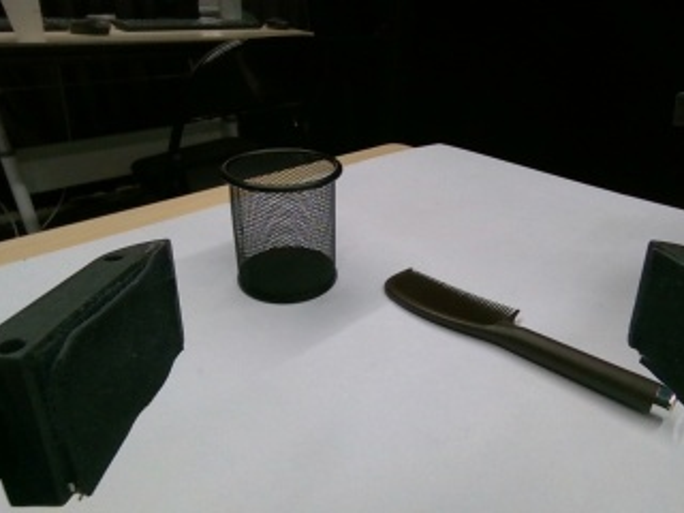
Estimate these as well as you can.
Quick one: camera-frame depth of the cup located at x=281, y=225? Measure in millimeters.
331 millimeters
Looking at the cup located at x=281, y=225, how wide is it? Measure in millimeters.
74 millimeters
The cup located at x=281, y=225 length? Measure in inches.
5.0 inches
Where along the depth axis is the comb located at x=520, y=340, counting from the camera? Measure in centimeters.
31.9 centimeters
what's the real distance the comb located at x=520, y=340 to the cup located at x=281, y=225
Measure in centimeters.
18.6 centimeters
